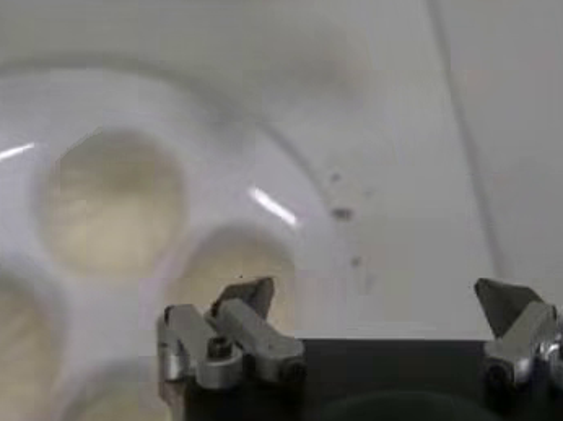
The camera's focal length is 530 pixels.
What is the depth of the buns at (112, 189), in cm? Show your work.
Physical size ≈ 8.9 cm
Opposite edges: (112, 130), (112, 277)
Size in the image = 277 - 130 = 147 px
Distance from the camera = focal length × physical size / size in the image = 530 × 8.9 / 147 = 32.1 cm
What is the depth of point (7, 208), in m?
0.297
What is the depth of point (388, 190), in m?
0.420
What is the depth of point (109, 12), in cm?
35.2
